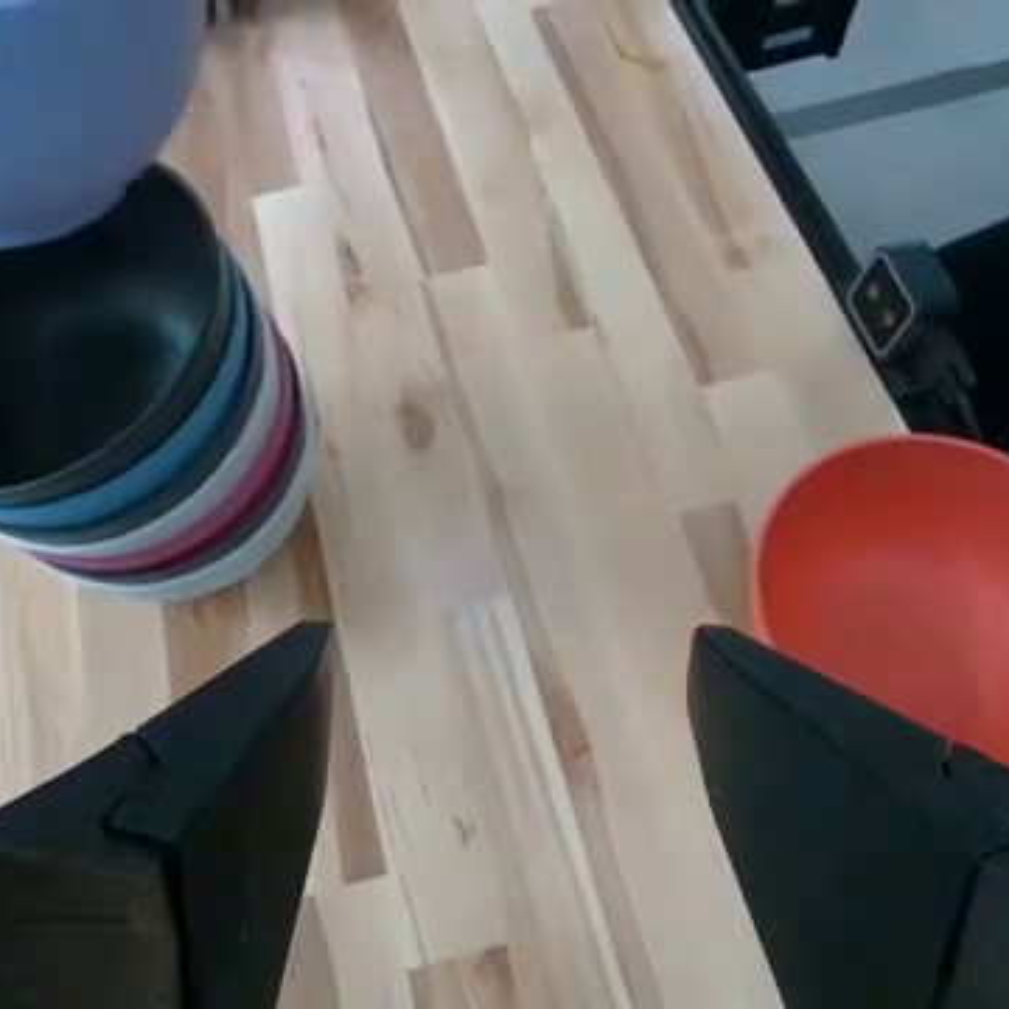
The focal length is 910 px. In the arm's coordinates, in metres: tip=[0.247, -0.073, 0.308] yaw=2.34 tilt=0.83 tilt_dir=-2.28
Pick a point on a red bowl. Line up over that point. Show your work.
Red bowl: at (940, 578)
Going straight down, the gripper lands at: (543, 897)
Offset right in the image ≈ 0.196 m
Offset up in the image ≈ 0.138 m
Image right, in the arm's axes = (cos(yaw), sin(yaw)) = (cos(2.34), sin(2.34)) = (-0.696, 0.718)
Image up, in the arm's axes = (-sin(yaw), cos(yaw)) = (-0.718, -0.696)
Move = offset right · image right + offset up · image up = 0.196 · (-0.696, 0.718) + 0.138 · (-0.718, -0.696) = (-0.236, 0.045) m
Goal = tip + move = (0.247, -0.073) + (-0.236, 0.045) = (0.011, -0.028) m
Distance to move = √((-0.236)² + 0.045²) = 0.240 m
Lined up to begin with (within 0.02 m)? 0.240 ≥ 0.02, so no
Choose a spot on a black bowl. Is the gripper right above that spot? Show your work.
Black bowl: at (37, 351)
Going straight down, the gripper lands at: (543, 897)
Offset right in the image ≈ -0.202 m
Offset up in the image ≈ 0.201 m
Image right, in the arm's axes = (cos(yaw), sin(yaw)) = (cos(2.34), sin(2.34)) = (-0.696, 0.718)
Image up, in the arm's axes = (-sin(yaw), cos(yaw)) = (-0.718, -0.696)
Move = offset right · image right + offset up · image up = -0.202 · (-0.696, 0.718) + 0.201 · (-0.718, -0.696) = (-0.004, -0.285) m
Goal = tip + move = (0.247, -0.073) + (-0.004, -0.285) = (0.243, -0.358) m
Distance to move = √((-0.004)² + (-0.285)²) = 0.285 m
Lined up (within 0.02 m)? 0.285 ≥ 0.02, so no
